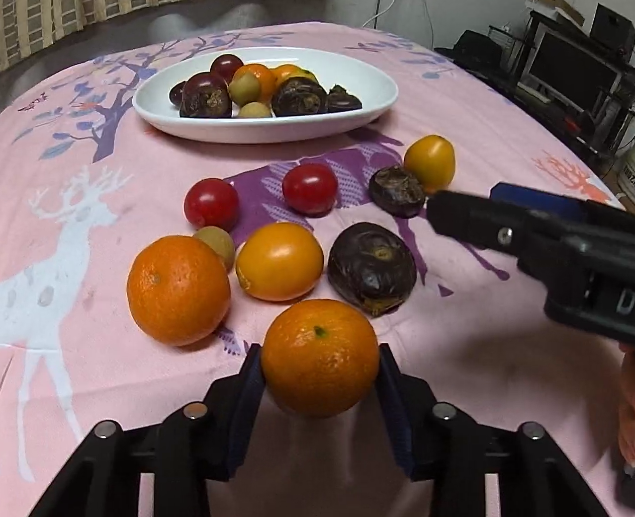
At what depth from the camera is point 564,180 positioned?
0.255 m

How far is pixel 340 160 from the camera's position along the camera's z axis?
0.218 m

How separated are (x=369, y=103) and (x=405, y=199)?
150mm

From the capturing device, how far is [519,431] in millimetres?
60

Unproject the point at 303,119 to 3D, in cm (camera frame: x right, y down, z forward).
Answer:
(-0.9, -9.0, 18.5)

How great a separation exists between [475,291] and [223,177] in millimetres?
171

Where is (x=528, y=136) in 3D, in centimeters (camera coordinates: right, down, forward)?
(26.8, -16.1, 30.6)

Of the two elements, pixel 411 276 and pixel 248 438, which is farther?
pixel 411 276

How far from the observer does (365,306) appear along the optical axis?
0.136 m

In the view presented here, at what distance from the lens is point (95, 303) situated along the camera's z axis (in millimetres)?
131

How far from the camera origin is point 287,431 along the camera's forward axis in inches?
4.14

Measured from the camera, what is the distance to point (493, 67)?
2.937 ft

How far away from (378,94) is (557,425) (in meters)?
0.308

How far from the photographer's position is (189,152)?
0.210 meters

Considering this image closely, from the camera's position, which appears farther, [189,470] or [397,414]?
[397,414]

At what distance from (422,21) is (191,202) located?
52.76 inches

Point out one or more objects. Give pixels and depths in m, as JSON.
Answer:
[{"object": "orange", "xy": [320, 357], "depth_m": 0.095}]

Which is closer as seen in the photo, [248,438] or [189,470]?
[189,470]
